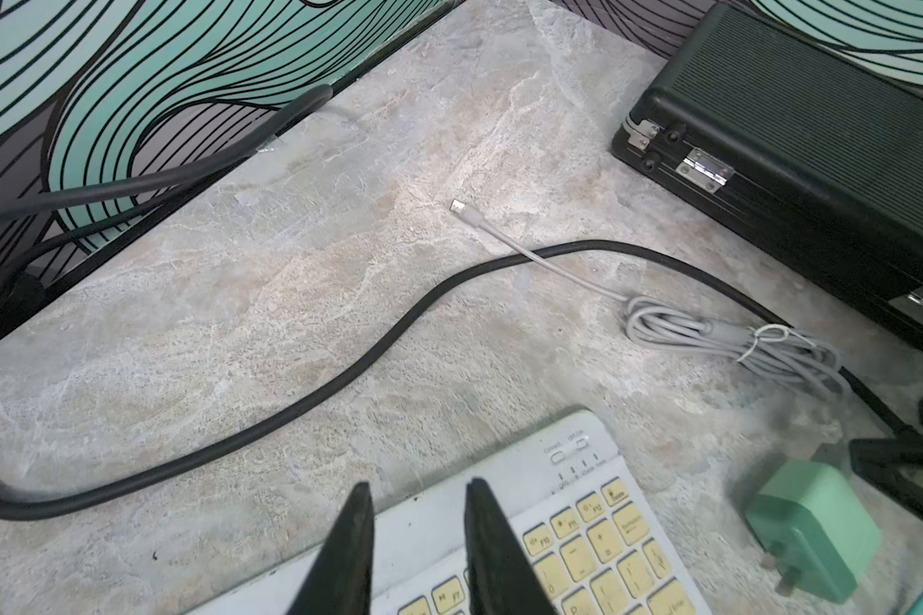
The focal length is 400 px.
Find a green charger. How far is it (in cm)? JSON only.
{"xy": [813, 527], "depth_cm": 19.8}
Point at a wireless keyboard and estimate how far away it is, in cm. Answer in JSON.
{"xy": [597, 546], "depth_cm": 20.6}
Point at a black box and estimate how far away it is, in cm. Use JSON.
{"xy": [833, 166], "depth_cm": 28.8}
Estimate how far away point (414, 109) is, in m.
0.364
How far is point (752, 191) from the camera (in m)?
0.299
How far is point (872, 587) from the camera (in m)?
0.216
